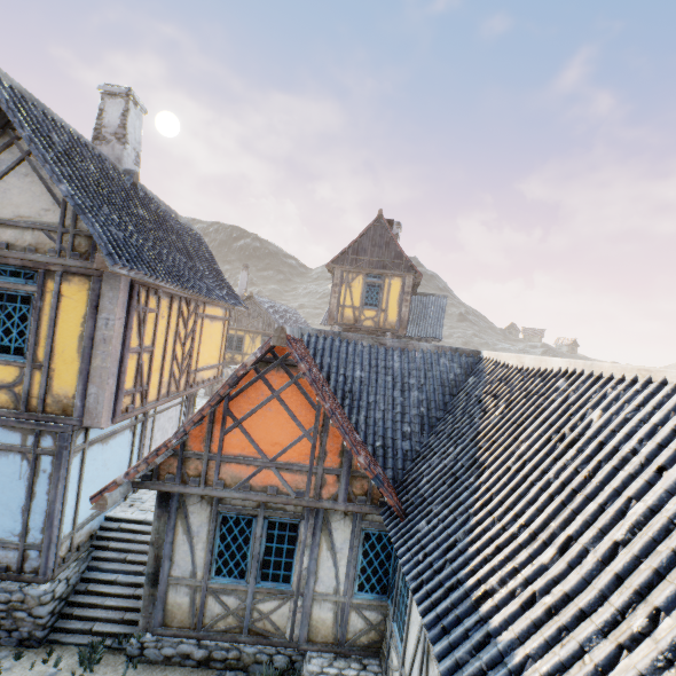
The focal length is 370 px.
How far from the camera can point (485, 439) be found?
5.86 metres

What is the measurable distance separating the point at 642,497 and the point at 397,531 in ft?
11.1

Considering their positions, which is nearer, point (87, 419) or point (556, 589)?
point (556, 589)

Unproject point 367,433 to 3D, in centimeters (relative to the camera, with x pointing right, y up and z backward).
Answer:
(61, -196, -747)

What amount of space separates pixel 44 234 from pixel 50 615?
716cm

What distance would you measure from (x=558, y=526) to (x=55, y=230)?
30.0ft

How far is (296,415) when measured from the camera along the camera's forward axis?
21.2ft

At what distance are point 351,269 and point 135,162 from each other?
1066 centimetres

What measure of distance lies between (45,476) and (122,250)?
14.9 ft

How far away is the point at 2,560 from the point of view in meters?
7.06

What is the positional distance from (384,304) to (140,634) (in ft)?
49.9

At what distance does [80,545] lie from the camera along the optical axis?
25.9 ft

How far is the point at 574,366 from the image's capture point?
556cm

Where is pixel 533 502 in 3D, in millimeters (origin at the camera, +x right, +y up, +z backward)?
(2235, -1878, -4132)

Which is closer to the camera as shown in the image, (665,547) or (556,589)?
(665,547)

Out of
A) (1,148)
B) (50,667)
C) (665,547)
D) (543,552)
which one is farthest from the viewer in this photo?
(1,148)

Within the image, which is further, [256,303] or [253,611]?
[256,303]

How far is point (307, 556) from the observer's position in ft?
22.9

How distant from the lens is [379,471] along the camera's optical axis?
645 centimetres

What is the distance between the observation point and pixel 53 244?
7095 millimetres

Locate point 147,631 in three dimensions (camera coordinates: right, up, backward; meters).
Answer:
(-3.54, -5.49, -6.94)

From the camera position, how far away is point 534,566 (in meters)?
3.45

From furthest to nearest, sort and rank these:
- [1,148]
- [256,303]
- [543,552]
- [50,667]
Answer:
1. [256,303]
2. [1,148]
3. [50,667]
4. [543,552]
